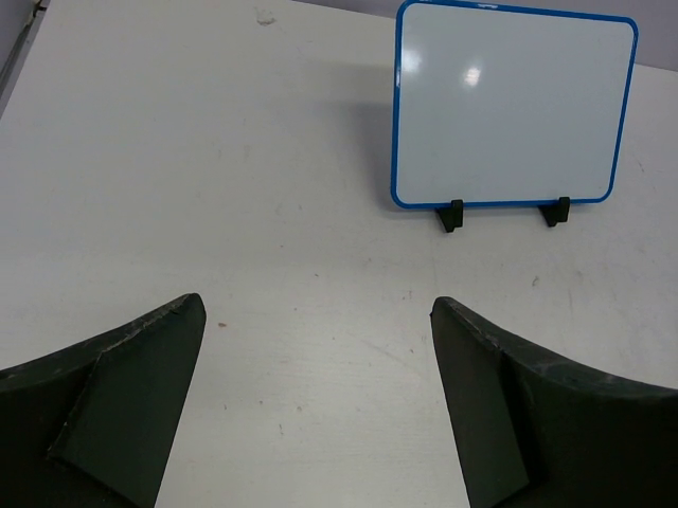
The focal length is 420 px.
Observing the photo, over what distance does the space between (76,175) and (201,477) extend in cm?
32.2

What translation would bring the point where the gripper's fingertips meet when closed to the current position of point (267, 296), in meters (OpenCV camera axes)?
(-0.057, 0.022, 0.263)

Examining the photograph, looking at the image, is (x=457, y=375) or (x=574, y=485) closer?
(x=574, y=485)

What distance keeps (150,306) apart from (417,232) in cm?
29.2

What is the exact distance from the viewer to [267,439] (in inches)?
14.13

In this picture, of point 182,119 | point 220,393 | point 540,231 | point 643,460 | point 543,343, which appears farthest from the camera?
point 540,231

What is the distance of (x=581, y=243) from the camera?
1.691 feet

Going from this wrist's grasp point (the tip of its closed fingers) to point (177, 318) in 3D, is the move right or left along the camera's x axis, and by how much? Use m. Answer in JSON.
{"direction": "left", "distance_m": 0.042}

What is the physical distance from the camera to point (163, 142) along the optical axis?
463 millimetres

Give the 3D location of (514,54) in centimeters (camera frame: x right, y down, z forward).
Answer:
(19.9, -22.1, 44.6)

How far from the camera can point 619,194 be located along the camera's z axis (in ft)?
1.85

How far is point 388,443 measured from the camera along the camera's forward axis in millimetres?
376

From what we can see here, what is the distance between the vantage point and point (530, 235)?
50.6cm

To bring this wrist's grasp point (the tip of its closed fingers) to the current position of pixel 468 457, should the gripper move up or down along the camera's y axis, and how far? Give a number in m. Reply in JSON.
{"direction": "down", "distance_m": 0.037}

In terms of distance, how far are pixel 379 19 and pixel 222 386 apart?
0.56 metres

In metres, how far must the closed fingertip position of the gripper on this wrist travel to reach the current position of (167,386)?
0.06

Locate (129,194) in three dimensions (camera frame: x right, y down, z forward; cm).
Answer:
(-20.9, -6.6, 42.9)

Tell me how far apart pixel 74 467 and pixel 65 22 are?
610 mm

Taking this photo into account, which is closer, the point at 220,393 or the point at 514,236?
the point at 220,393

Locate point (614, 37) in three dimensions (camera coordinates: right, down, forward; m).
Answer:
(0.323, -0.251, 0.468)

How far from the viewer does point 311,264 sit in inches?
17.14

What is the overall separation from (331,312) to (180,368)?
0.954ft

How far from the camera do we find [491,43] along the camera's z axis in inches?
17.25

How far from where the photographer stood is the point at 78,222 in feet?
1.33

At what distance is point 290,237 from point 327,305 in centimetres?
8.3

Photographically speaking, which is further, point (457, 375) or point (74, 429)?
point (457, 375)

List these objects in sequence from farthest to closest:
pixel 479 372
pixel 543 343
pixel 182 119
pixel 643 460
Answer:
pixel 182 119
pixel 543 343
pixel 479 372
pixel 643 460
